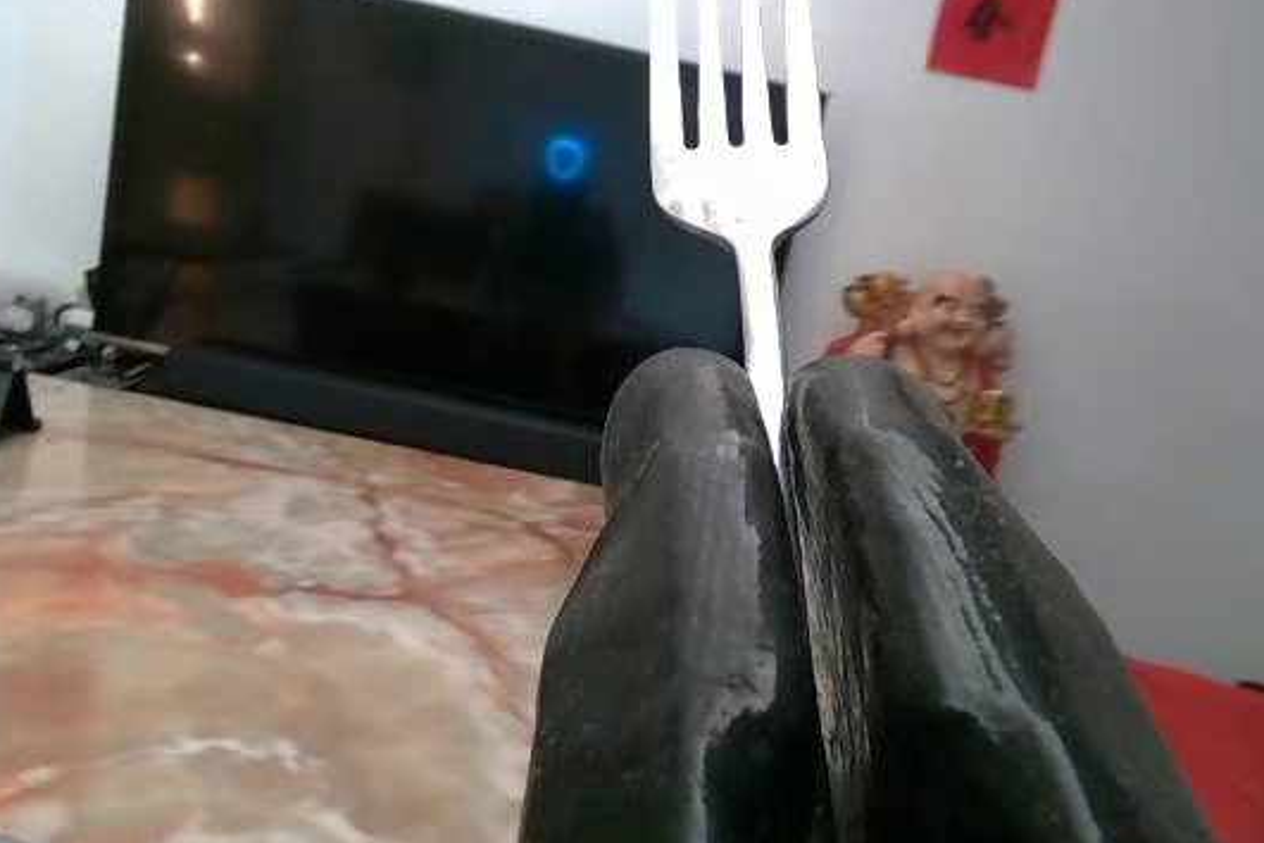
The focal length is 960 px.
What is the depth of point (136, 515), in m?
0.644
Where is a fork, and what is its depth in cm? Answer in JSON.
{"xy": [741, 194], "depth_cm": 12.8}
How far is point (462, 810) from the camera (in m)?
0.412
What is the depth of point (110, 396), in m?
0.898
